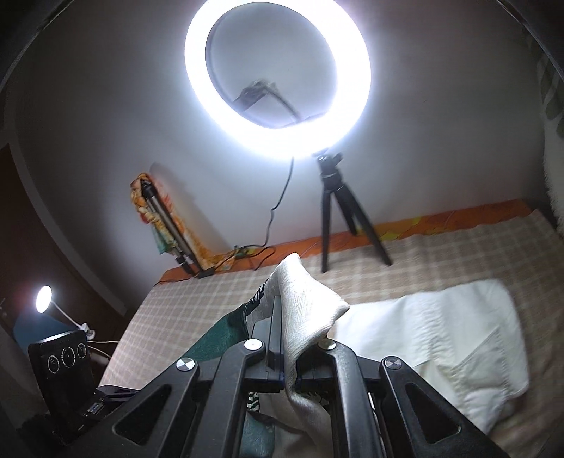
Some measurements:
Camera-to-surface at [118, 263] range, in cm? -> 91.0 cm
Estimate the distance from the camera to the surface at [243, 106]. (in cm) -> 28.9 cm
How much distance separates the camera from the surface at [189, 365], in cm? -> 6.4 cm
Going by depth from the camera, is the surface at [465, 232] the nearer one relative to the surface at [195, 116]? -> Yes
Calculate the distance from the surface at [398, 145] to the surface at [465, 232]. (in cm) -> 20.1 cm
